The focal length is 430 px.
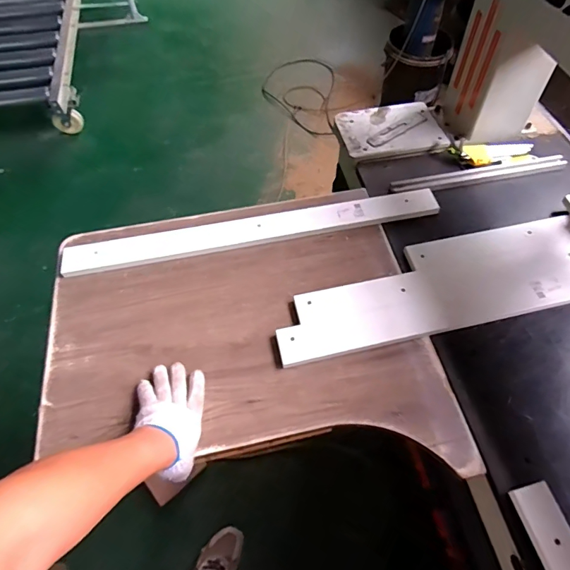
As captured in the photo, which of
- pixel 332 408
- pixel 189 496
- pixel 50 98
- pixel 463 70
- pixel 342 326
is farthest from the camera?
pixel 50 98

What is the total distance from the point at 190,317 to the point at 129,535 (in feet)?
3.193

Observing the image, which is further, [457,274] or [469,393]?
[457,274]

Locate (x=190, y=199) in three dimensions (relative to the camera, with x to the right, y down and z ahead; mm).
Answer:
(-470, -428, 2137)

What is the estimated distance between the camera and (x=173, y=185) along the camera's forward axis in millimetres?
2159

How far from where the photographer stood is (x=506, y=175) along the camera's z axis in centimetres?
97.4

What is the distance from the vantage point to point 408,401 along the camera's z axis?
0.693 metres

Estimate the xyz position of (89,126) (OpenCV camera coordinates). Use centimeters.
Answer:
(-103.9, -84.5, 229.4)

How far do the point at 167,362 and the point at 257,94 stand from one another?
2.161m

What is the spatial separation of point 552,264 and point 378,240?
33.4cm

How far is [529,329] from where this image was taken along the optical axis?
74.6 centimetres

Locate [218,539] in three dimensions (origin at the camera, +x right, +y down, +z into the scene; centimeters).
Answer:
(-19.2, 73.8, 129.0)

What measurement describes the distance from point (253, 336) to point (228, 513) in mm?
872

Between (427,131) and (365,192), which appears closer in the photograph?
(365,192)

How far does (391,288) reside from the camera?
2.580ft

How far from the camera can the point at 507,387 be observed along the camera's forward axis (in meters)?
0.697

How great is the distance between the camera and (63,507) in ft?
1.312

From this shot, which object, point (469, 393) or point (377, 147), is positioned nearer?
point (469, 393)

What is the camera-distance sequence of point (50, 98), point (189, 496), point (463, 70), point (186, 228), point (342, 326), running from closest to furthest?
point (342, 326) < point (186, 228) < point (463, 70) < point (189, 496) < point (50, 98)

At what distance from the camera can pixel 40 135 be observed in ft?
7.621

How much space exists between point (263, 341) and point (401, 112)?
2.378 feet

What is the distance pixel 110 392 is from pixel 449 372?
1.848 ft

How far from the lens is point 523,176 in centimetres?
97.4
